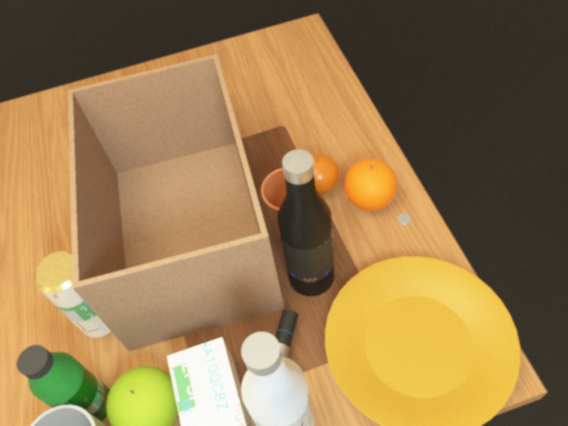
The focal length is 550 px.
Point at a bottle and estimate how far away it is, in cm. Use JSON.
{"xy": [273, 384], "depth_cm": 44.9}
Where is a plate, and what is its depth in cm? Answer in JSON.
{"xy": [422, 344], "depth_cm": 64.6}
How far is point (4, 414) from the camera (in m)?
0.65
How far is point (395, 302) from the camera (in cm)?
68.0
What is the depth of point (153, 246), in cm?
76.4
